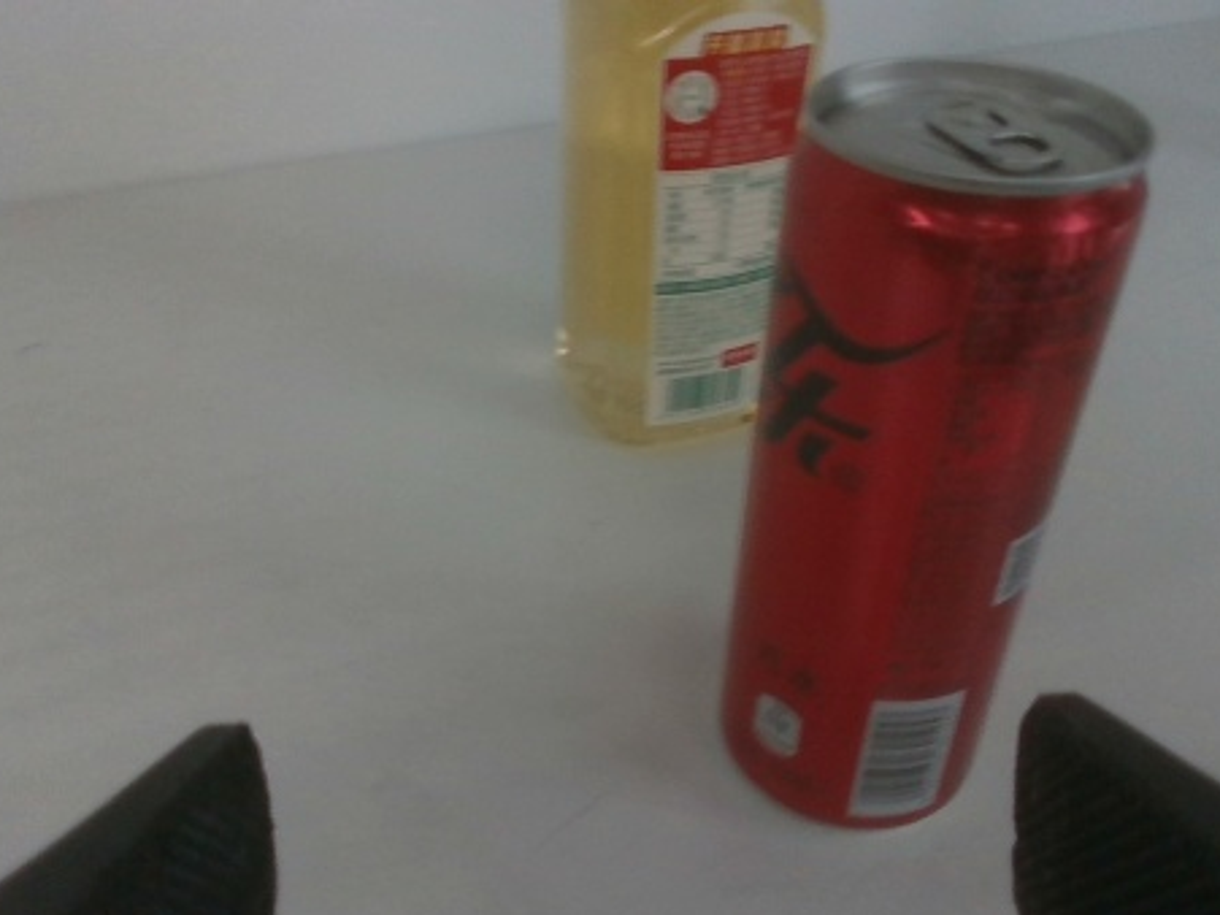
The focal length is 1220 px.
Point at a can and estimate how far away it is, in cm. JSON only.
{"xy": [967, 177], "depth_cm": 17.4}
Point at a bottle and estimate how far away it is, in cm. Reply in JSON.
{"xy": [691, 69], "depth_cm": 30.5}
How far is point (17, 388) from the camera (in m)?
0.40
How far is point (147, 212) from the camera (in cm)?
51.2
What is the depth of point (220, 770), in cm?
10.5
